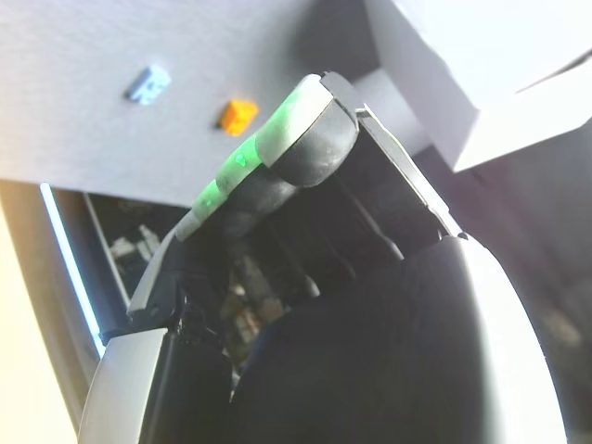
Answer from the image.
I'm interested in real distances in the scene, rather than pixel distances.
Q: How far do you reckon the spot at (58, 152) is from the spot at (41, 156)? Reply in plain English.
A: Best guess: 1.4 centimeters.
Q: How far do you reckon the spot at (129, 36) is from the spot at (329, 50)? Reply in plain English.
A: Best guess: 19.5 centimeters.
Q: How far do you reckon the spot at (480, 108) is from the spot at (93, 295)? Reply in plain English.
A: Best guess: 61.9 centimeters.
